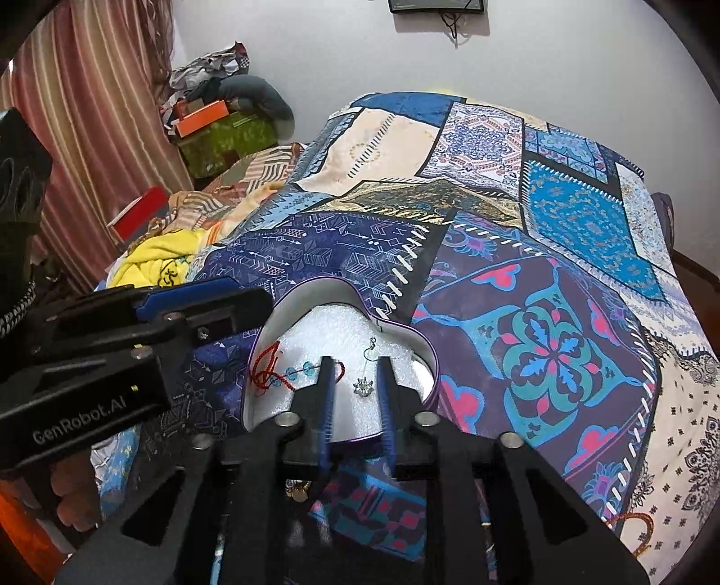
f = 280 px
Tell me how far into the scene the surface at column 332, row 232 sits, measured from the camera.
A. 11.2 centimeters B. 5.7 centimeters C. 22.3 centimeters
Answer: C
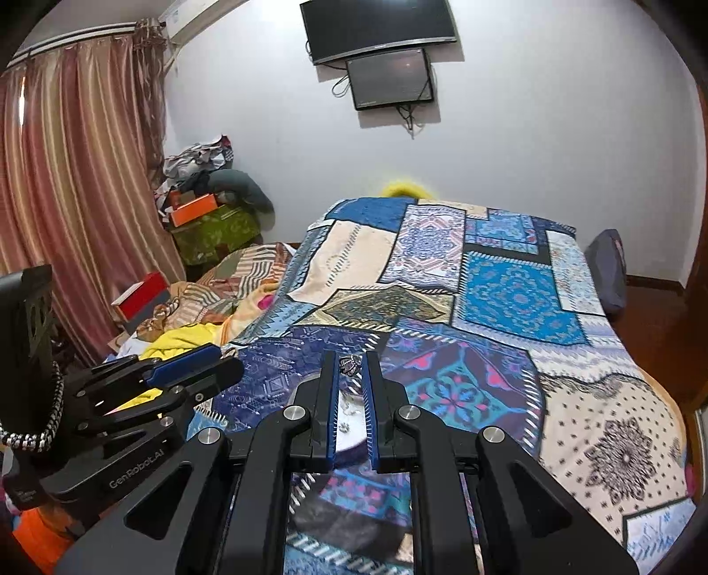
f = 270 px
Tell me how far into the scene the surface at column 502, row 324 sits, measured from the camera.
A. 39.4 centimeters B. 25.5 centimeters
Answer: A
